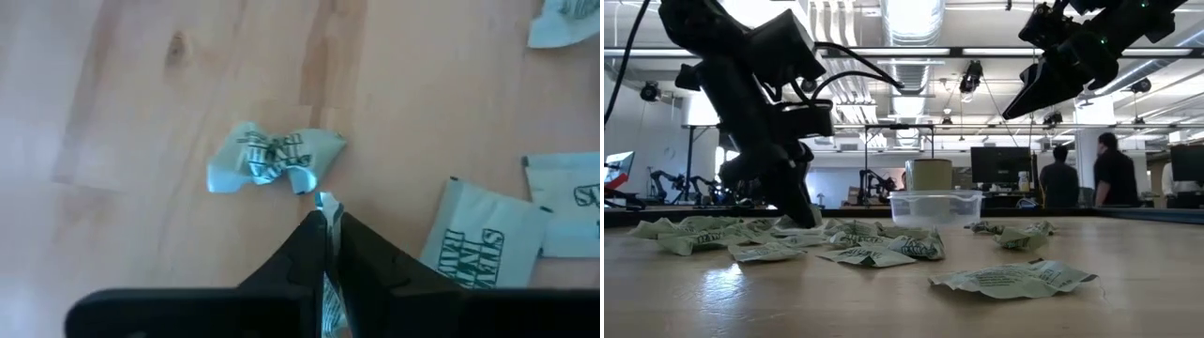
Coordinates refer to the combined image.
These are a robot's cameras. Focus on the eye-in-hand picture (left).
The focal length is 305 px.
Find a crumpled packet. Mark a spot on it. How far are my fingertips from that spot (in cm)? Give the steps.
Where the fingertips would meet: at (330, 225), depth ≈ 11.0 cm
Crumpled packet: at (272, 158), depth ≈ 11.0 cm
Forward = object depth - fingertip depth = 11.0 - 11.0 = 0.0 cm
Right of the fingertips ≈ -2.1 cm
Down from the fingertips ≈ -2.4 cm
Total distance = √(forward² + right² + down²) = √(0.0² + (-2.1)² + (-2.4)²) = 3.2 cm
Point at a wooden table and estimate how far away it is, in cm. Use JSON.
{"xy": [123, 104], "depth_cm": 13.7}
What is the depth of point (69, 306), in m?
0.12
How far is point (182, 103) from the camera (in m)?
0.13
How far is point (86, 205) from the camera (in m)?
0.13
